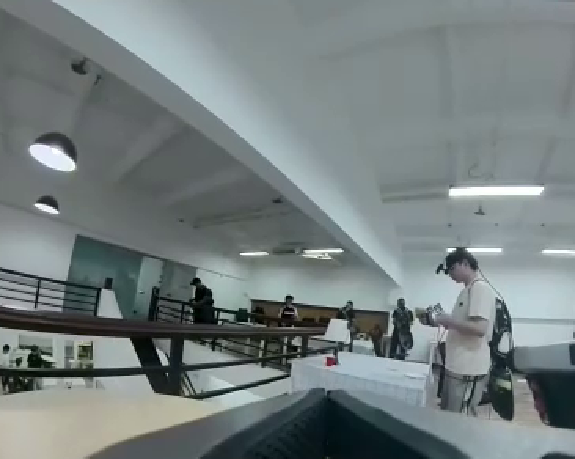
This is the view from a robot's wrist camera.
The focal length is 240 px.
1. How much extra distance from the camera does pixel 531,233 have compared with pixel 523,112? A rough figure will do.
Pixel 531,233 is 205cm farther back.
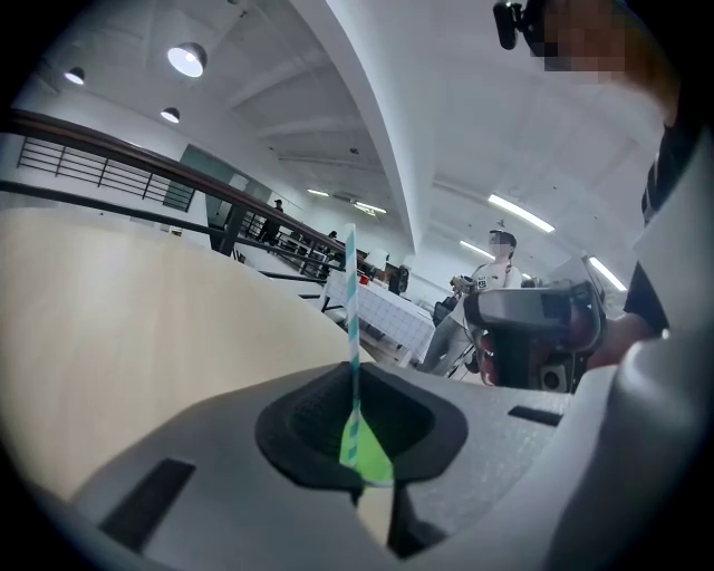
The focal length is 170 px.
2. How much extra distance from the camera does pixel 341,191 have compared with pixel 334,351? A rough figure will do.
Pixel 341,191 is 567cm farther back.
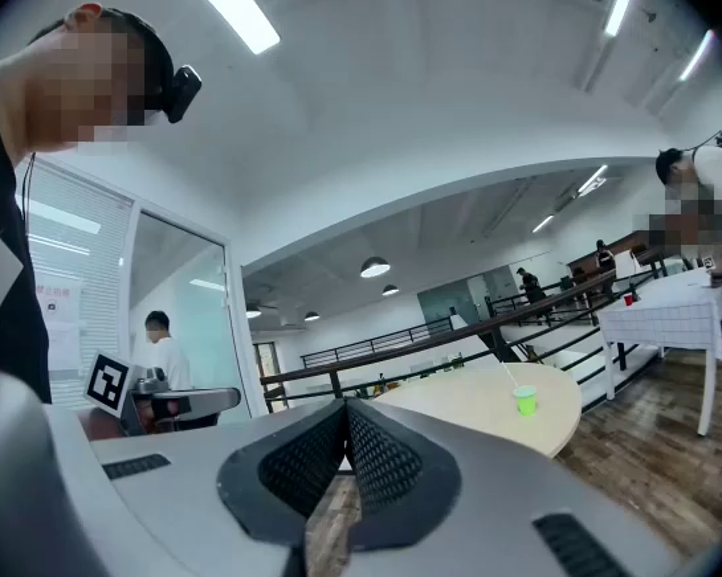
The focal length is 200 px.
3. How much extra distance from the camera does pixel 342,324 have compared with pixel 227,265? A rough figure will do.
Pixel 342,324 is 507cm farther back.
